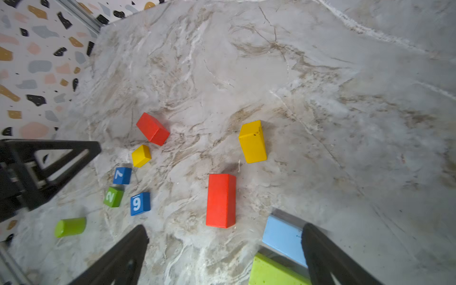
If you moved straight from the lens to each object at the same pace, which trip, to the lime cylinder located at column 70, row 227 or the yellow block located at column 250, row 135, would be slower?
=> the lime cylinder
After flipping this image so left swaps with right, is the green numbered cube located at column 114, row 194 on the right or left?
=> right
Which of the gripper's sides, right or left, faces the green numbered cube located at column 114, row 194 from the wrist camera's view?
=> left
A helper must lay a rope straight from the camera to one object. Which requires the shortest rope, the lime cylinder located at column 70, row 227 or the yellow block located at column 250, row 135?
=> the yellow block
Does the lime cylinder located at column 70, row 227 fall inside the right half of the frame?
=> no
